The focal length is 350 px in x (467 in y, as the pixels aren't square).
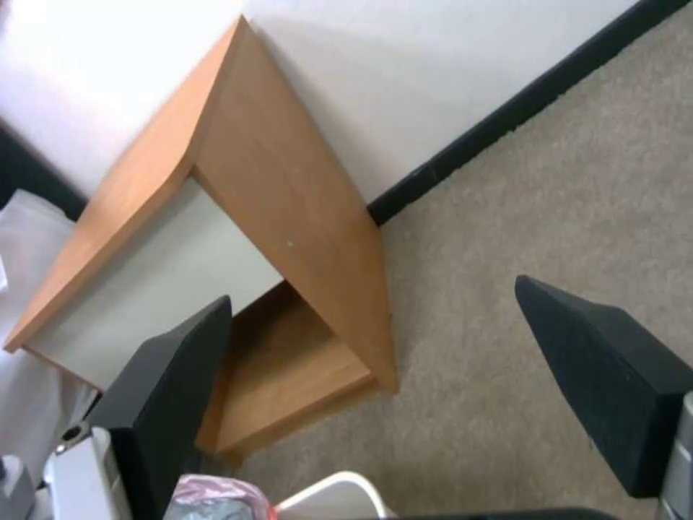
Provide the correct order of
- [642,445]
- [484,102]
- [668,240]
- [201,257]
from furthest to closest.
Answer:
[484,102], [668,240], [201,257], [642,445]

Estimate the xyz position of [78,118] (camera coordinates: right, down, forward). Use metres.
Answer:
(-0.521, -0.206, 0.672)

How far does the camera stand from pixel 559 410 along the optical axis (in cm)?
46.1

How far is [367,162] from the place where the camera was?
29.86 inches

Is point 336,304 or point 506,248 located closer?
point 336,304

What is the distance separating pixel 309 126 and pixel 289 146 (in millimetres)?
123

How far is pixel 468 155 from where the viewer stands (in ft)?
2.473

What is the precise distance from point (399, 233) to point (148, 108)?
0.540 m

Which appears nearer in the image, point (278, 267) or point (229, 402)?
point (278, 267)

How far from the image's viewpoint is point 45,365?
570mm

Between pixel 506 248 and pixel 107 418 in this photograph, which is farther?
pixel 506 248

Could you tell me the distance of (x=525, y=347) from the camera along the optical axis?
52.3cm

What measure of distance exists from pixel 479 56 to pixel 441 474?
545mm

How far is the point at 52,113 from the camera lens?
66.3 cm

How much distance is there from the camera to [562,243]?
56.6 centimetres

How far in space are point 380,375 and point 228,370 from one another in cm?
40.0

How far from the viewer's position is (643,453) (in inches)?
2.85

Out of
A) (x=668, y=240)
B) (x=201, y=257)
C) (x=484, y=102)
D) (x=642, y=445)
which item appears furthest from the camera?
(x=484, y=102)

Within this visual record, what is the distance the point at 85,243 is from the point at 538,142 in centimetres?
76.5

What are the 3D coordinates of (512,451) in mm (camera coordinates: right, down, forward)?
(220, 192, 471)

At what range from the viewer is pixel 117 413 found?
7.5cm

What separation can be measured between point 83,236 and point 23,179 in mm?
319

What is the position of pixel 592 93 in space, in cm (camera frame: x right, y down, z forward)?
(45.6, -23.5, 65.5)
